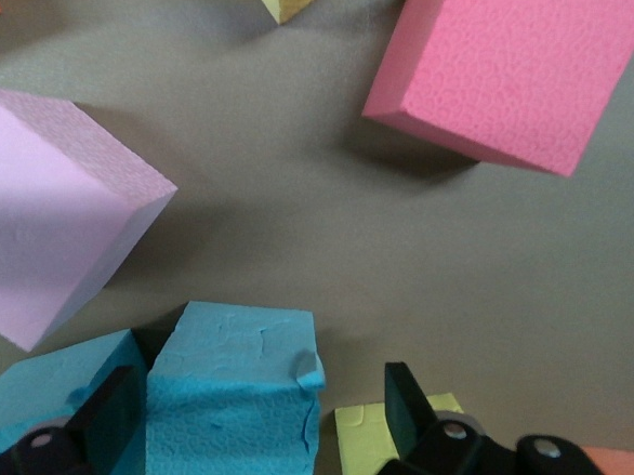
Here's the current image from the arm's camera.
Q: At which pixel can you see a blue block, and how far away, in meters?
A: (235, 379), 0.141 m
